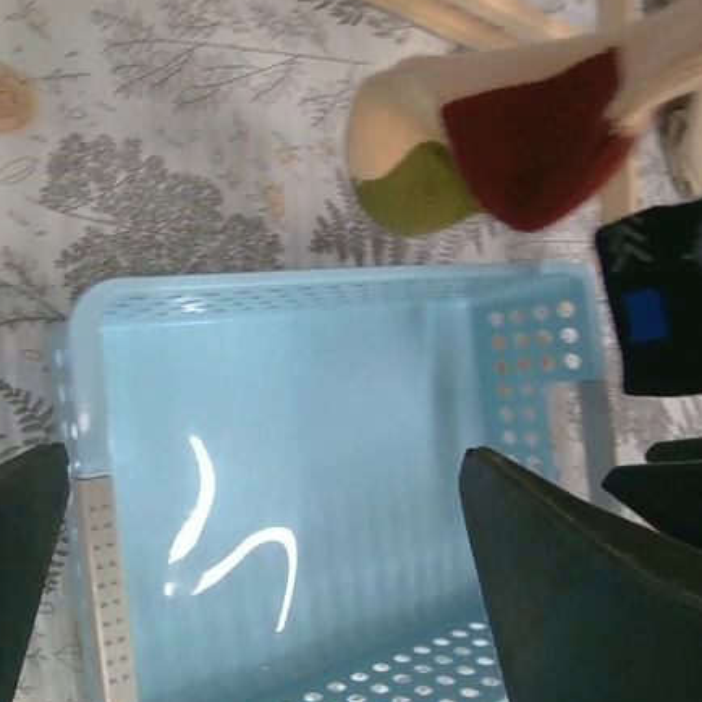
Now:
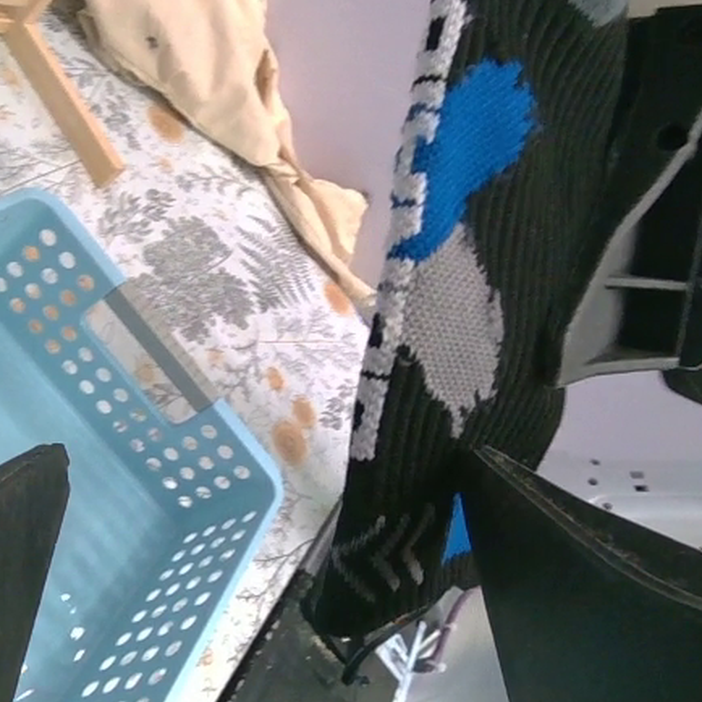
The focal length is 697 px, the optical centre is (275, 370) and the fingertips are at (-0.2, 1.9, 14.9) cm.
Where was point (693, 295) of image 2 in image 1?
out of view
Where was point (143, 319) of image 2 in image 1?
[601, 417]
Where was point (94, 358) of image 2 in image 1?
[533, 421]
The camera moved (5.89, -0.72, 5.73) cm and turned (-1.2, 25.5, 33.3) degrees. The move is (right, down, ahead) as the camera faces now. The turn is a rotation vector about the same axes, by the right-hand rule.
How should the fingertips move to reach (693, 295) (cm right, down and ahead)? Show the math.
Same point in image 1: out of view, so can't triangulate
Depth by eye ~ 20.2 cm
Right of the camera = (x - centre x) * depth / focal length = (693 - 275) * 20.2 / 697 = 12.1 cm
Down from the camera = (y - centre y) * depth / focal length = (295 - 370) * 20.2 / 697 = -2.2 cm
From the fingertips = (right, down, depth) - fingertips = (12.1, -2.2, 20.2) - (-0.2, 1.9, 14.9) = (12.3, -4.1, 5.3) cm
Between the fingers? no
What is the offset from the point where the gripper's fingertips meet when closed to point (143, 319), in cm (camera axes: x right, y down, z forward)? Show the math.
Same point in image 1: (601, 417)
Lens distortion: small
Corrected for the turn = (601, 417) rotated by (1.2, -25.5, -33.3) degrees = (257, 314)
Shift in x = 257 - 143 = 114 px
Pixels from centre = 257 - 275 = -18 px
Depth = (focal length * move right - pixels from centre * move ahead) / shift = (697 * 5.89 - (-18) * 5.73) / 114 = (4105.33 - (-103.14)) / 114 = 4208.47 / 114 = 36.9 cm
Right of the camera = (x - centre x) * depth / focal length = (143 - 275) * 36.9 / 697 = -7.0 cm
Down from the camera = (y - centre y) * depth / focal length = (319 - 370) * 36.9 / 697 = -2.7 cm
From the fingertips = (right, down, depth) - fingertips = (-7.0, -2.7, 36.9) - (-0.2, 1.9, 14.9) = (-6.8, -4.6, 22.0) cm
Between the fingers? no
